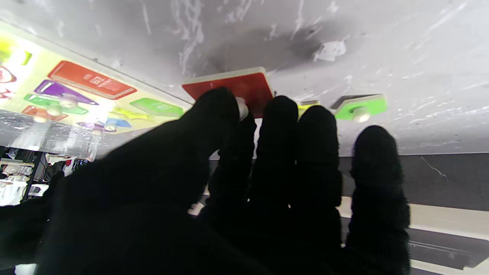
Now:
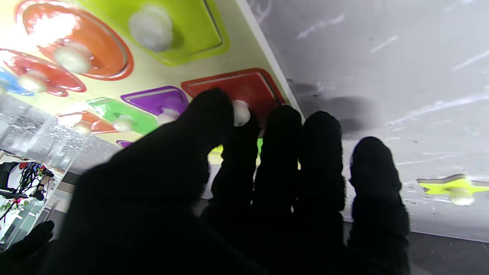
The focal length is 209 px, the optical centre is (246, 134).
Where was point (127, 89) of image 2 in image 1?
[28, 85]
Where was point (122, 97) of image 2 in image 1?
[33, 91]
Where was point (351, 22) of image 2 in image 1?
[67, 23]
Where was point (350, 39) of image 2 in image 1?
[80, 31]
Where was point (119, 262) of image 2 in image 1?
on the gripper
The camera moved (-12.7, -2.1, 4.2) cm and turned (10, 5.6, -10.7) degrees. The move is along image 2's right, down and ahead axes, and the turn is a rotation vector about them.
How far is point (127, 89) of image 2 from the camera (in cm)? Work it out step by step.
In image 1: (28, 85)
Lens distortion: too large to triangulate
Depth ≈ 12.4 cm
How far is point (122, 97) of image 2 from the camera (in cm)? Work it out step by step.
In image 1: (33, 91)
Lens distortion: small
With the camera's turn undone = (33, 91) rotated by (-10, -5.6, 10.7) degrees = (6, 82)
Disparity in x = 6 − 122 = -116 px
Pixels from centre = 6 − 246 = -240 px
Depth = (focal length × move right − pixels from centre × move ahead) ÷ disparity = (209 × (-12.7) − (-240) × 4.2) ÷ (-116) = (-2654.3 − (-1008)) ÷ (-116) = -1646.3 ÷ (-116) = 14.2 cm
